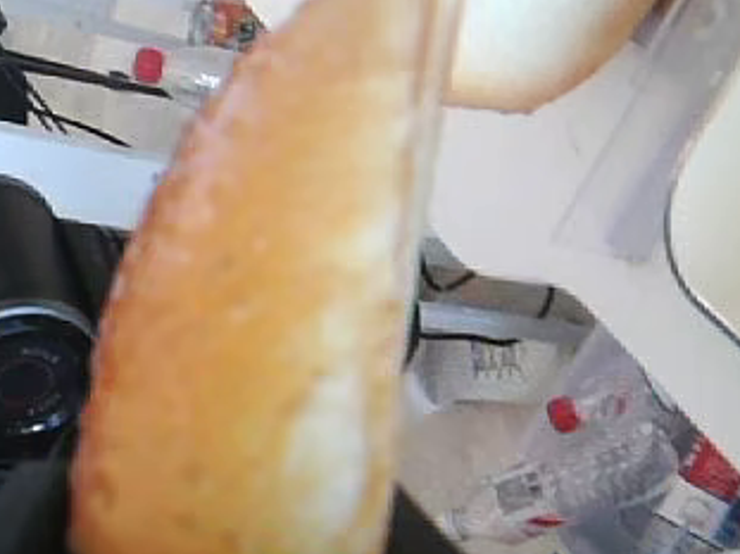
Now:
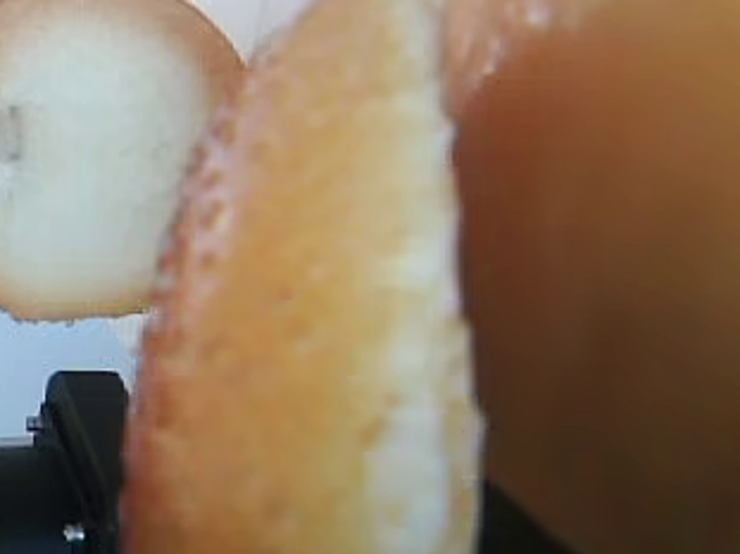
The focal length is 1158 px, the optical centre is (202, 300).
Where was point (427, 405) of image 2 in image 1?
moved
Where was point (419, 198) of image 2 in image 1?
moved
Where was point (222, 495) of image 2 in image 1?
moved
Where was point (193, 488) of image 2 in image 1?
moved
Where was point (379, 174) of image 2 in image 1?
moved
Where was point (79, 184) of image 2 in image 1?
out of view
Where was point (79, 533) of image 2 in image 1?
hidden
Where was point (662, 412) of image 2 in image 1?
out of view
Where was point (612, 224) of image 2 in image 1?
out of view
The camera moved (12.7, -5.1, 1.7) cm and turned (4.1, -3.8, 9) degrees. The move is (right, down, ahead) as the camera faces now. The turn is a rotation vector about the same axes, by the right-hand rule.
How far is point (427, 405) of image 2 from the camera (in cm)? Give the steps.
In image 1: it moved, so can't triangulate
Depth by eye ≈ 8.9 cm
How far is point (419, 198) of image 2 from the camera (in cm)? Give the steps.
In image 1: it moved, so can't triangulate
Depth by eye ≈ 9.3 cm
